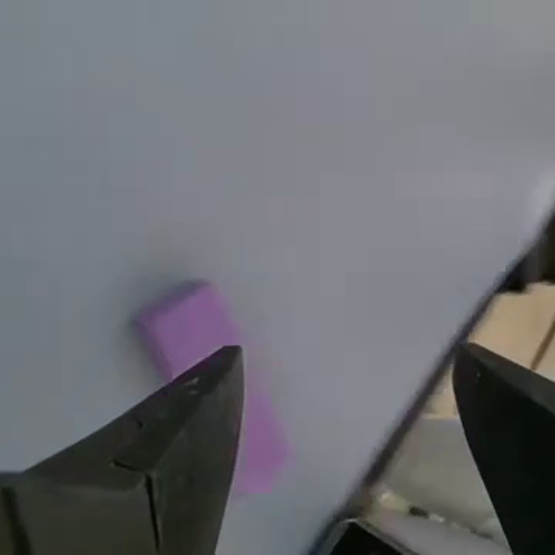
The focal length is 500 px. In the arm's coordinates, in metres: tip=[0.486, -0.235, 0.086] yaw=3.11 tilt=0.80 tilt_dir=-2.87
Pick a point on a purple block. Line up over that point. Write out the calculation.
Purple block: at (188, 326)
Where the gripper would land: (195, 326)
Gap right in the image ≈ -0.002 m
Gap up in the image ≈ 0.001 m
Image right, in the arm's axes = (cos(yaw), sin(yaw)) = (cos(3.11), sin(3.11)) = (-1.000, 0.032)
Image up, in the arm's axes = (-sin(yaw), cos(yaw)) = (-0.032, -1.000)
Move = gap right · image right + gap up · image up = -0.002 · (-1.000, 0.032) + 0.001 · (-0.032, -1.000) = (0.002, -0.001) m
New position = tip + move = (0.486, -0.235) + (0.002, -0.001) = (0.488, -0.236) m
Distance to move = √(0.002² + (-0.001)²) = 0.002 m
Lined up already (within 0.02 m)? 0.002 < 0.02, so yes
